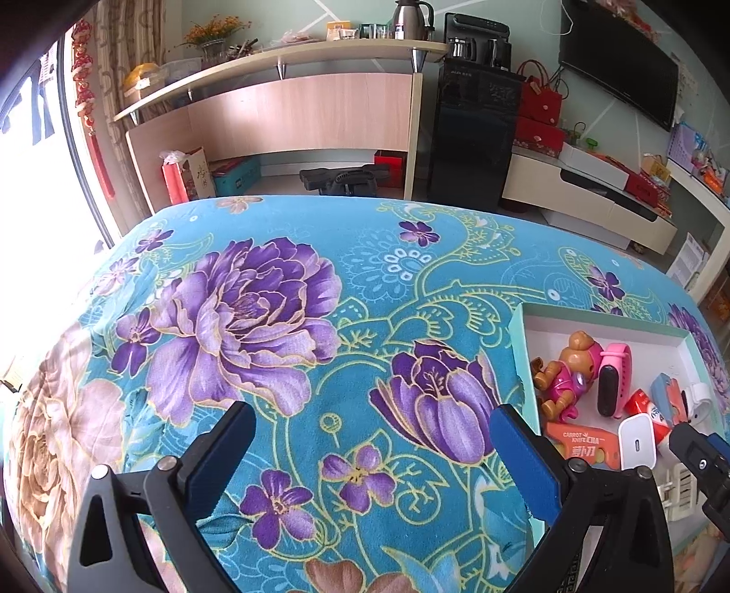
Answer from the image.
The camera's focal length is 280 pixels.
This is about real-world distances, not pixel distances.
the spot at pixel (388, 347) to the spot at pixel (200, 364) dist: 5.8 inches.
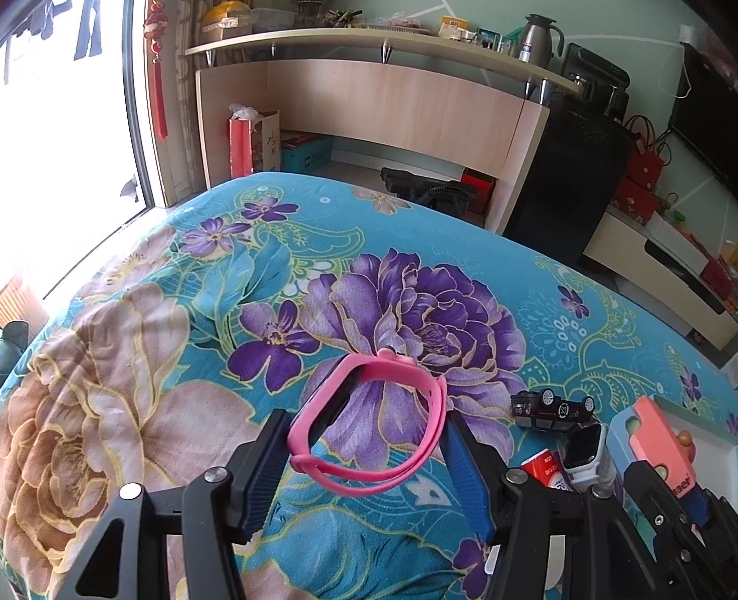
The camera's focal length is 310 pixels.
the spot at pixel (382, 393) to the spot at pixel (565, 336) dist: 7.7 inches.
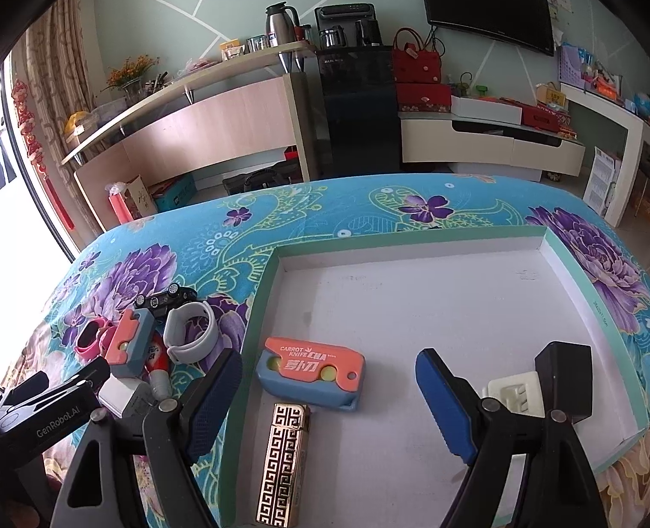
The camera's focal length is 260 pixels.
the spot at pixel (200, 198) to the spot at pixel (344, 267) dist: 62.4 inches.
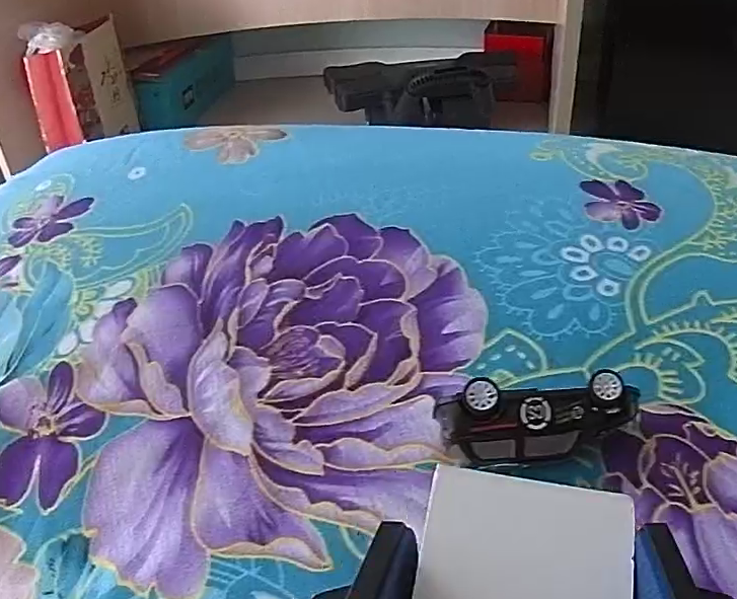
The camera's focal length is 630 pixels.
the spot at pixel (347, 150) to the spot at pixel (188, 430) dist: 8.7 inches.
